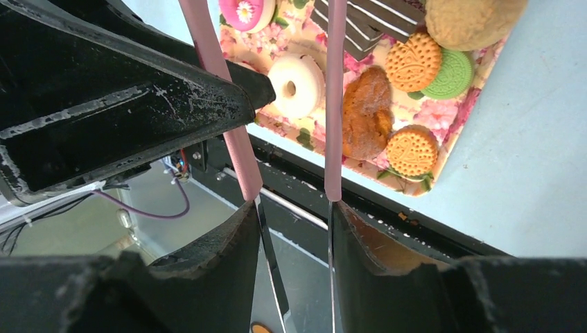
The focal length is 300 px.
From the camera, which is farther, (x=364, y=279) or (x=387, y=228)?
(x=387, y=228)

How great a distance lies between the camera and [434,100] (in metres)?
0.268

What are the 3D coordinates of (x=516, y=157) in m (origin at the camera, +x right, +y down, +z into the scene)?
(0.191, -0.007, 0.251)

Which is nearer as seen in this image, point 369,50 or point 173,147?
point 173,147

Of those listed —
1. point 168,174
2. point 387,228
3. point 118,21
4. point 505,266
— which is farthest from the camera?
point 168,174

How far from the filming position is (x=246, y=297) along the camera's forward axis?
10.9cm

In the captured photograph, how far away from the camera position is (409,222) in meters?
0.356

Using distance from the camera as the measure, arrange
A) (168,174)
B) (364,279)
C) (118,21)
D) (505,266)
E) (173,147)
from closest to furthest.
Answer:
(505,266) → (364,279) → (173,147) → (118,21) → (168,174)

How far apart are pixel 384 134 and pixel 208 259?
25.9cm

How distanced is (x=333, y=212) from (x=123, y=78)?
0.097m

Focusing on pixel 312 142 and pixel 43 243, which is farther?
pixel 43 243

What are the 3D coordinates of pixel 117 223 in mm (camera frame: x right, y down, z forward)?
(-552, 179, 933)

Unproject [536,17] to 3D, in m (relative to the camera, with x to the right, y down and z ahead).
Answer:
(0.173, -0.106, 0.209)

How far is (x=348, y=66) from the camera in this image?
0.302 metres

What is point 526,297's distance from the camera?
0.102ft

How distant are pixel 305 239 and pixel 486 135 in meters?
0.281

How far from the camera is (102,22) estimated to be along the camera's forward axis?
142mm

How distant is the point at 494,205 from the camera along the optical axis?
27.7 cm

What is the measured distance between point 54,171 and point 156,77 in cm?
5.0

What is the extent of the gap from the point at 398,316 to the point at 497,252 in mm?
314

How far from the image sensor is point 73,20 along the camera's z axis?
0.093m

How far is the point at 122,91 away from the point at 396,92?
0.803 feet

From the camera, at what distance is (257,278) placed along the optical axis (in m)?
0.594
